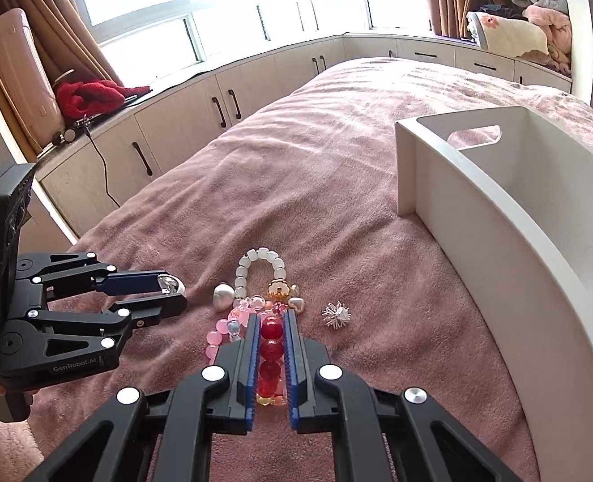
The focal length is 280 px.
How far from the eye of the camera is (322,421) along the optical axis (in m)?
0.06

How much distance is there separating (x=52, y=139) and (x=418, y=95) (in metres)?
1.08

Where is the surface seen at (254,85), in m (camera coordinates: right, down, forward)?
(-0.163, -0.659, 1.023)

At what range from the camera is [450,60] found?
1114 mm

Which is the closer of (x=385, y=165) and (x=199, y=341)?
(x=199, y=341)

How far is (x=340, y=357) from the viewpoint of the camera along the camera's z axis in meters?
0.17

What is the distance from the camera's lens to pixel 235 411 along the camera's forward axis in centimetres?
6.2

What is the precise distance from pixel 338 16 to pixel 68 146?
2302 mm

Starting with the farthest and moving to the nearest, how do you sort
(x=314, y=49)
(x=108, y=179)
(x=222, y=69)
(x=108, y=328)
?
(x=314, y=49), (x=222, y=69), (x=108, y=179), (x=108, y=328)

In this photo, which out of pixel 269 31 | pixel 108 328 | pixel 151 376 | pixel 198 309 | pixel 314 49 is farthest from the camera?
pixel 269 31

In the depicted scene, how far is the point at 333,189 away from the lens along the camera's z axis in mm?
289

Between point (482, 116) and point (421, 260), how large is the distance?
15.3 centimetres

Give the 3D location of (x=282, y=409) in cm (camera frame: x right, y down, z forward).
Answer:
(-0.7, 10.9, 15.5)

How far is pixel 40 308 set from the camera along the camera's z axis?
10.7 centimetres

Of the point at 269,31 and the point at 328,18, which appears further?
the point at 328,18

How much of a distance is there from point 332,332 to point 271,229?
0.12m

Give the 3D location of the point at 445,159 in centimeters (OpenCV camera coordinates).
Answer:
(9.5, -5.2, 15.1)

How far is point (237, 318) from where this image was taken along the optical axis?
0.653 ft

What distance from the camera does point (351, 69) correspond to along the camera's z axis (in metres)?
0.60

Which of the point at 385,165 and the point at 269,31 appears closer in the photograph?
the point at 385,165

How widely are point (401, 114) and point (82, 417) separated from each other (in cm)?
56.6

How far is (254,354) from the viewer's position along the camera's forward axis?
0.283 ft

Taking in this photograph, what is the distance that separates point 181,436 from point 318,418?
35 millimetres
